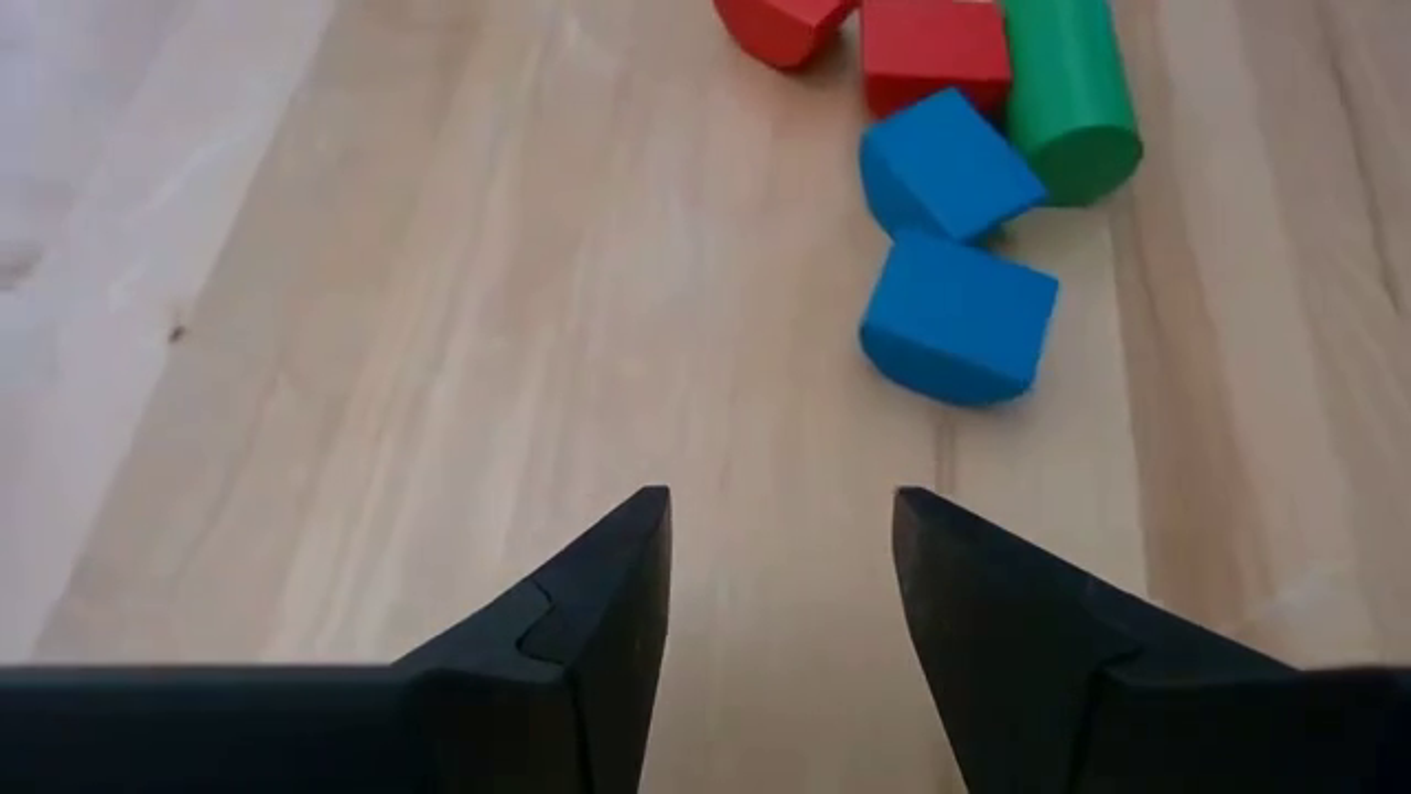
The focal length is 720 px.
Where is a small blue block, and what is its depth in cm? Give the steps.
Position in the image: (953, 184)
Endpoints: (872, 213), (1001, 138)
Size in the image = √((1001 − 872)² + (213 − 138)²) = 149 px
True size ≈ 3.5 cm
Distance = focal length × true size / size in the image = 720 × 3.5 / 149 = 16.9 cm
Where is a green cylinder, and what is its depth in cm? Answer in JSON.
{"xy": [1074, 135], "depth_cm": 17.0}
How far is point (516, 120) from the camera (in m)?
0.202
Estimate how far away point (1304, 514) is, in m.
0.160
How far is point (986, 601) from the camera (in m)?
0.076
